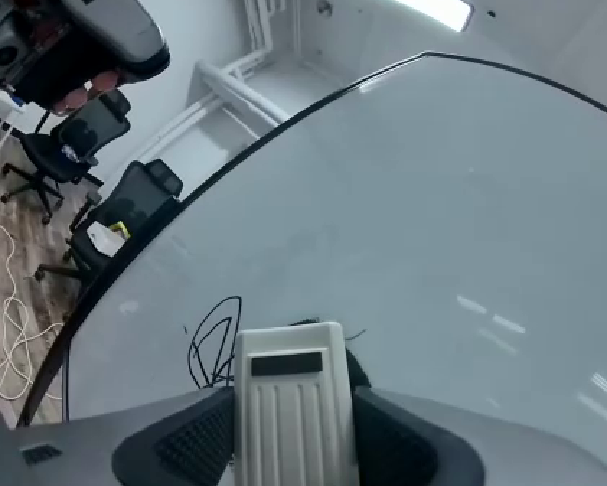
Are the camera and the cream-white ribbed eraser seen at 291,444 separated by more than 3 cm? Yes.
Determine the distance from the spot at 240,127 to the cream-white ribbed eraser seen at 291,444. ~298.3 cm.
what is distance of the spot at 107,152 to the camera ~211.3 cm.
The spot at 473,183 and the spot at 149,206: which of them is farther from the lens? The spot at 149,206.
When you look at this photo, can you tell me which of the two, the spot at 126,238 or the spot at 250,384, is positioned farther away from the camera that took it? The spot at 126,238.
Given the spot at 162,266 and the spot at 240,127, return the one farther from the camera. The spot at 240,127.
